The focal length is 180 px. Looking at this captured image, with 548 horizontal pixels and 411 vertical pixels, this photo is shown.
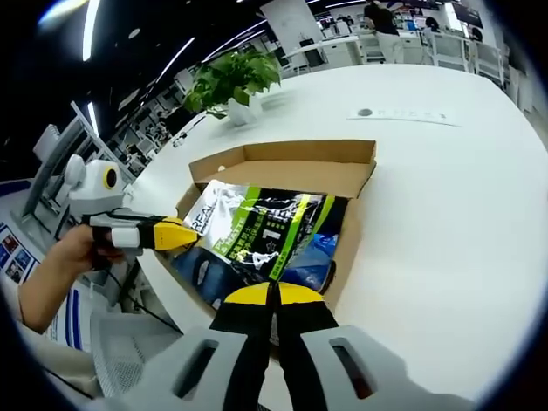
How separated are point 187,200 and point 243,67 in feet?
1.60

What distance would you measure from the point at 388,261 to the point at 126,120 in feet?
23.44

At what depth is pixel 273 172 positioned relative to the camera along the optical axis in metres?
0.31

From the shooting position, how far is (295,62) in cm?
351.0

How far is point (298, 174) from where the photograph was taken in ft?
0.92

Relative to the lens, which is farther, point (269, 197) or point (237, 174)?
point (237, 174)

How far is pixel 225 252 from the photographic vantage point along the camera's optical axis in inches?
6.18

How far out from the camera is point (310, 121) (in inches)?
18.21

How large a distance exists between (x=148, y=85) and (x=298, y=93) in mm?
6464

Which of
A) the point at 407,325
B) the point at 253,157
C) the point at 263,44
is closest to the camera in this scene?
the point at 407,325

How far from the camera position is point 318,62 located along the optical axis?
11.275 feet

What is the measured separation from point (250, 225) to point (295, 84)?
2.926 feet

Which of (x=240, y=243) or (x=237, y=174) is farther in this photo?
(x=237, y=174)

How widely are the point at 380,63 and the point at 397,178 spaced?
2.90 meters

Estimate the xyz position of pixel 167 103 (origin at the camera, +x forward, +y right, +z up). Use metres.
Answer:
(4.809, -3.664, 3.485)

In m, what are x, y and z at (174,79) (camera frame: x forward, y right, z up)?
(4.469, -3.391, 4.250)

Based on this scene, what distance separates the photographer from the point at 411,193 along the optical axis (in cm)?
21.7

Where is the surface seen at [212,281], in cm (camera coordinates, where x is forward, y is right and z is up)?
(14.6, -5.4, -6.7)

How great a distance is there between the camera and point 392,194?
233 mm

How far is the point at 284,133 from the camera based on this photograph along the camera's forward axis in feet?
1.56

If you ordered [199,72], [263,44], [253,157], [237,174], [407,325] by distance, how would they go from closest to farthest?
[407,325] < [237,174] < [253,157] < [199,72] < [263,44]

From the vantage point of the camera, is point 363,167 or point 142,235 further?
point 363,167

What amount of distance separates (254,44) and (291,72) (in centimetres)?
241.0
